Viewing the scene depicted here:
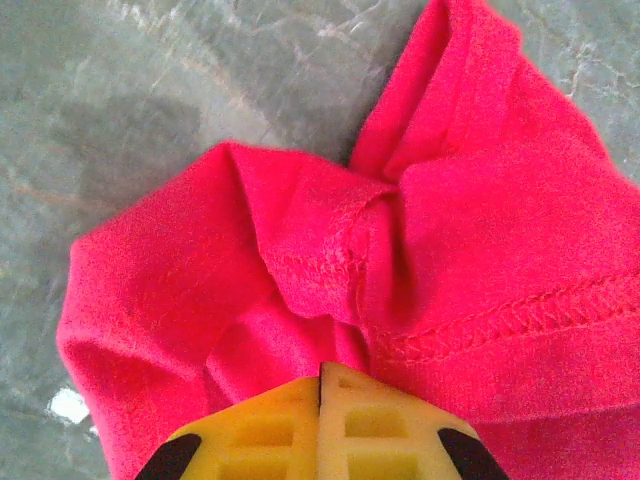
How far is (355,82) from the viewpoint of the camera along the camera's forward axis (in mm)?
116

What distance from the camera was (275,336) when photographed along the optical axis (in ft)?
0.355

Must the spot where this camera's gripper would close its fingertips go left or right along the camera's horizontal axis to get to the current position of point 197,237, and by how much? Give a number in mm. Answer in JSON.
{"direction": "left", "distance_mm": 29}

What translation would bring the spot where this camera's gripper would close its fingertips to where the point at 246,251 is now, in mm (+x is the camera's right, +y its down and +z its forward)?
(-19, -32, 6)

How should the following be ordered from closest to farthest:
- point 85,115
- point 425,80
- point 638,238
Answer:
point 638,238
point 85,115
point 425,80

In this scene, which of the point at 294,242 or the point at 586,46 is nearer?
the point at 294,242

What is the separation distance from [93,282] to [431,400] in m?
0.075

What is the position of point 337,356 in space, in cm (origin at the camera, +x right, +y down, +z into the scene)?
(0.6, 3.2, 11.0)

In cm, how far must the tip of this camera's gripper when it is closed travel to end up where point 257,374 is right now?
2.3

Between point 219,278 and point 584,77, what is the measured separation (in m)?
0.159

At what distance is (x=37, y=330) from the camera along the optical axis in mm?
98

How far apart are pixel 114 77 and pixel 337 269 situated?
6.9 cm

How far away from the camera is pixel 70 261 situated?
98mm

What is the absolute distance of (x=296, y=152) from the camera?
4.21 inches

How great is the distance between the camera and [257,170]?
0.326 ft

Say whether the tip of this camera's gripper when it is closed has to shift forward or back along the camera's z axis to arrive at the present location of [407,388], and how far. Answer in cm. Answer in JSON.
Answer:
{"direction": "back", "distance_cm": 1.9}

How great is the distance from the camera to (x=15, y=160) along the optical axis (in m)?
0.088

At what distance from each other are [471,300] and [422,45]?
7.9cm

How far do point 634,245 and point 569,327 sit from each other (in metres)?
0.019

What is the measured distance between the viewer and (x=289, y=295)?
9.7 cm

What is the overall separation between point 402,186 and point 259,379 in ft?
0.215

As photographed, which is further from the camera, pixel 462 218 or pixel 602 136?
pixel 602 136

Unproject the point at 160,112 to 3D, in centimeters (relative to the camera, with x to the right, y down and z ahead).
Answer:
(-3.9, -3.2, 9.8)

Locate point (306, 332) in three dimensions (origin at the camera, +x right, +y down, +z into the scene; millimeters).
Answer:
(-2, 25, 109)

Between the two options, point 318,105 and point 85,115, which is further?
point 318,105

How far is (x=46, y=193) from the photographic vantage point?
92 mm

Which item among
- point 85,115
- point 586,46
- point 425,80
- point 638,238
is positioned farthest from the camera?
point 586,46
